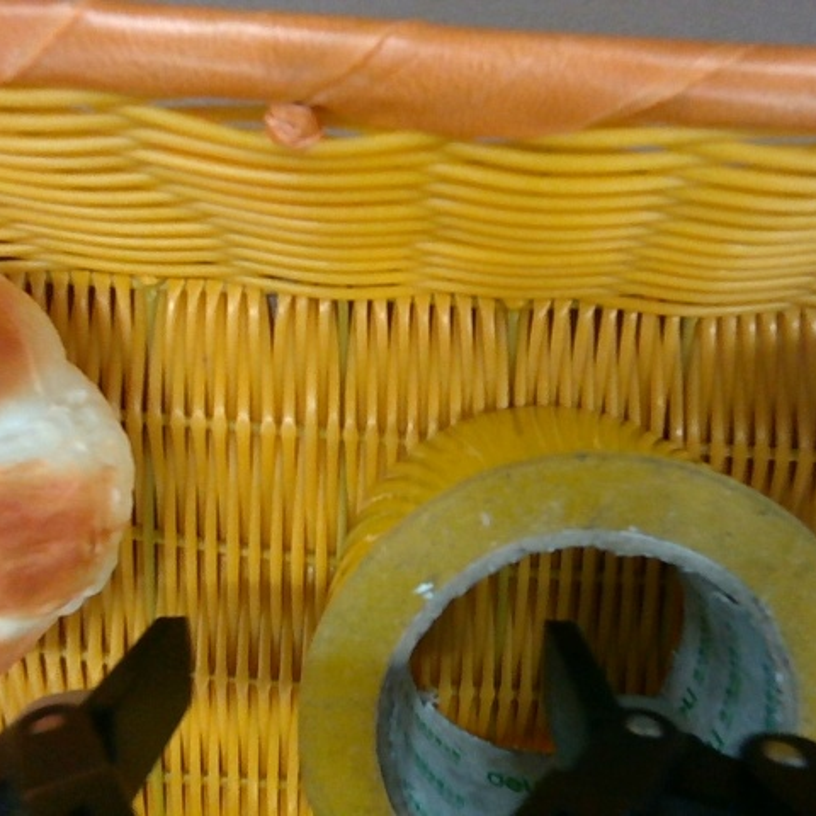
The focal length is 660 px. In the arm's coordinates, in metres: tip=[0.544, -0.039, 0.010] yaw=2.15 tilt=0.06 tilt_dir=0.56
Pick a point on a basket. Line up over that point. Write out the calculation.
Basket: at (311, 250)
Where the gripper would land: (365, 664)
Error right in the image ≈ -0.007 m
Error up in the image ≈ 0.099 m
Image right, in the arm's axes = (cos(yaw), sin(yaw)) = (cos(2.15), sin(2.15)) = (-0.547, 0.837)
Image up, in the arm's axes = (-sin(yaw), cos(yaw)) = (-0.837, -0.547)
Move = error right · image right + error up · image up = -0.007 · (-0.547, 0.837) + 0.099 · (-0.837, -0.547) = (-0.079, -0.060) m
Target = tip + move = (0.544, -0.039) + (-0.079, -0.060) = (0.465, -0.099) m
Length of the move = √((-0.079)² + (-0.060)²) = 0.099 m
Lined up before moving (within 0.02 m)? 0.099 ≥ 0.02, so no
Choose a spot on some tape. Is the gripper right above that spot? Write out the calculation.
Tape: at (772, 655)
Where the gripper would land: (365, 664)
Error right in the image ≈ 0.079 m
Error up in the image ≈ 0.021 m
Image right, in the arm's axes = (cos(yaw), sin(yaw)) = (cos(2.15), sin(2.15)) = (-0.547, 0.837)
Image up, in the arm's axes = (-sin(yaw), cos(yaw)) = (-0.837, -0.547)
Move = error right · image right + error up · image up = 0.079 · (-0.547, 0.837) + 0.021 · (-0.837, -0.547) = (-0.061, 0.055) m
Target = tip + move = (0.544, -0.039) + (-0.061, 0.055) = (0.483, 0.016) m
Length of the move = √((-0.061)² + 0.055²) = 0.082 m
Lined up (within 0.02 m)? 0.082 ≥ 0.02, so no
